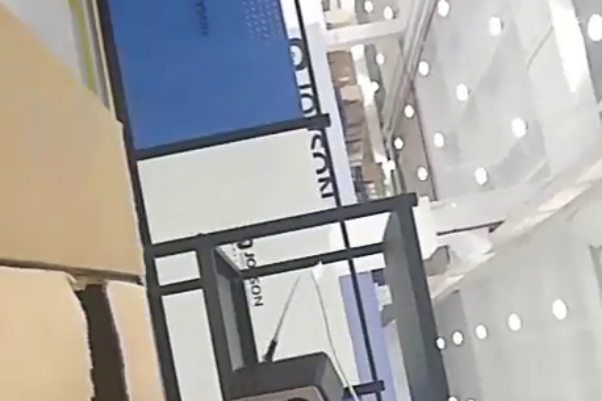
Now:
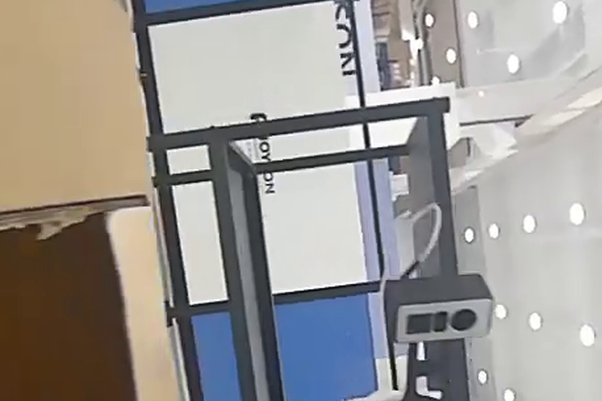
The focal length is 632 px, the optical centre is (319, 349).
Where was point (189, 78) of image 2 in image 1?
[176, 205]
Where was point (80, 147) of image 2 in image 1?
[83, 225]
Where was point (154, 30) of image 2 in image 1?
[142, 164]
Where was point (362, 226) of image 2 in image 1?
[351, 336]
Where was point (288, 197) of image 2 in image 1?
[277, 312]
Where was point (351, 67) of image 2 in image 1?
[329, 190]
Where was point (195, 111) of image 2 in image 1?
[184, 234]
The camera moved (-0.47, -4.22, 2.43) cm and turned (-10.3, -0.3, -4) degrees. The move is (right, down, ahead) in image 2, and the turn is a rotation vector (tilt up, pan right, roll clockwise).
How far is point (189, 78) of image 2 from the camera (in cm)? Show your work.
Same point in image 1: (176, 205)
Lens distortion: small
Without the rotation = (176, 205) rotated by (10.3, 0.3, 4) degrees = (186, 69)
Shift in y = 69 − 78 = -9 px, too small to triangulate
Estimated depth ≈ 303.2 cm
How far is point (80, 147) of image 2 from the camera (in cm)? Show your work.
Same point in image 1: (83, 225)
Lens distortion: small
Without the rotation = (83, 225) rotated by (10.3, 0.3, 4) degrees = (87, 84)
Shift in y = 84 − 147 = -63 px
Pixels from centre = 84 − 349 = -265 px
Depth = (focal length × move down − pixels from centre × move ahead) ÷ shift = (632 × (-4.22) − (-265) × 2.43) ÷ (-63) = (-2667.04 − (-643.95)) ÷ (-63) = -2023.09 ÷ (-63) = 32.1 cm
